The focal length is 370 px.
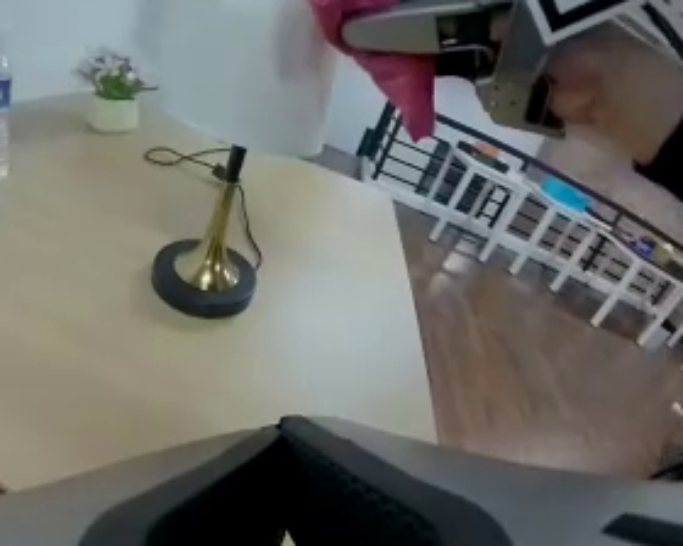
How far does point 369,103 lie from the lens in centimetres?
550.4

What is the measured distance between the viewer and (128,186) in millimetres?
553

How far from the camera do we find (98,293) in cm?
35.2

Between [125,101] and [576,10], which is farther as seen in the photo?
[125,101]

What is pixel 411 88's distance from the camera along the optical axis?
0.798 ft

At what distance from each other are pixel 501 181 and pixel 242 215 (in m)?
2.923

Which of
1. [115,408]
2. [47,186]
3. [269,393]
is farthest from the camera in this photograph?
[47,186]

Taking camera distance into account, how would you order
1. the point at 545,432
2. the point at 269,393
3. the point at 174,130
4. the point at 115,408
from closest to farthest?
the point at 115,408
the point at 269,393
the point at 174,130
the point at 545,432

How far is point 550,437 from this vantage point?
181.3cm

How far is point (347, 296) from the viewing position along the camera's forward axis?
559 millimetres

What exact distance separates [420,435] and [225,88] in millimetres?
389

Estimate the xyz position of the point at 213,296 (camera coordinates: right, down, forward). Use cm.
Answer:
(-14.5, 2.8, 40.2)

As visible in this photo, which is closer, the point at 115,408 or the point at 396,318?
the point at 115,408

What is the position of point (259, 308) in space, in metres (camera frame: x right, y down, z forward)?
(-0.101, 0.046, 0.454)

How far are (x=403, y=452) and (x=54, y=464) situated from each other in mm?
266

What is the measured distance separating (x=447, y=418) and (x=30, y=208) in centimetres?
174.8

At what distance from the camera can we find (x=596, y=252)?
12.580 feet

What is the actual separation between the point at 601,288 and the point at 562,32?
15.651 feet

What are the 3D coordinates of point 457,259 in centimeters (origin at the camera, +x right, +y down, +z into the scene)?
(104.0, -11.1, 329.8)

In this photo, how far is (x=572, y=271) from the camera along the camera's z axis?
3839mm

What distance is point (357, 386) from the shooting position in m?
0.414

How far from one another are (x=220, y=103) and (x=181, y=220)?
0.320 meters

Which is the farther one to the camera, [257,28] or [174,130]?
[174,130]
